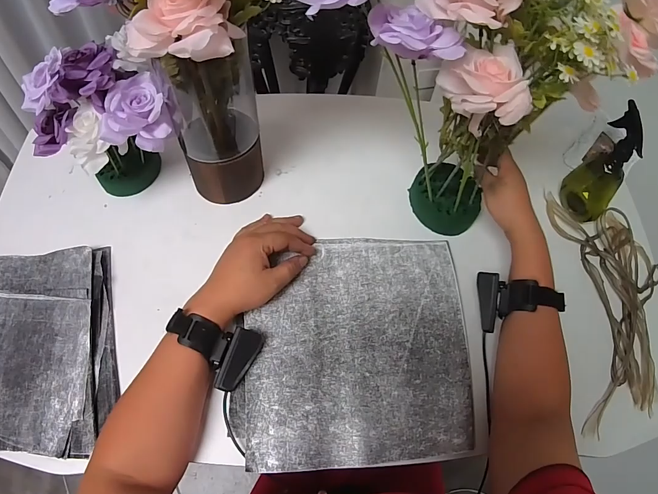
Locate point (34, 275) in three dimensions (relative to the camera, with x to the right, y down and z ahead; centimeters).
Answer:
(-40.4, 3.1, 41.0)

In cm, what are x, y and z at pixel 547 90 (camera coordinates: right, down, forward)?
(19.7, -14.0, 27.5)

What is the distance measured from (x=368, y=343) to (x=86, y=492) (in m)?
0.337

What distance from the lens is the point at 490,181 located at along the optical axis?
16.62 inches

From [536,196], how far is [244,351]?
0.501m

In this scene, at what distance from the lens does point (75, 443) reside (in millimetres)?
325

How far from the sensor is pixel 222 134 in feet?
1.376

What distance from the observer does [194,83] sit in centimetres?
32.9

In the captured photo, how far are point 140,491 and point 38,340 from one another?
0.830ft

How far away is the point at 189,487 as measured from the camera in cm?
90.7

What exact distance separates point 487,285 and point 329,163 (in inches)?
10.70

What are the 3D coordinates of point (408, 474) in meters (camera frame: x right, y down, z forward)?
(0.123, 0.314, 0.461)

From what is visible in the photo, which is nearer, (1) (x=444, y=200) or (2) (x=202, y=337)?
(2) (x=202, y=337)

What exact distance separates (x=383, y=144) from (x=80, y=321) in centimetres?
49.1

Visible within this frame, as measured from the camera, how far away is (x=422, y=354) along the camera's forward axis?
0.422 m

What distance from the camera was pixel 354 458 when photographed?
363 mm

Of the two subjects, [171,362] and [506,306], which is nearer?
[171,362]

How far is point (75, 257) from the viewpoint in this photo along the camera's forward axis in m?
0.419

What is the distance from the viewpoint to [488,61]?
0.886ft

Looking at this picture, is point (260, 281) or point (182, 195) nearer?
point (260, 281)

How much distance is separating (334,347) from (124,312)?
0.852 feet
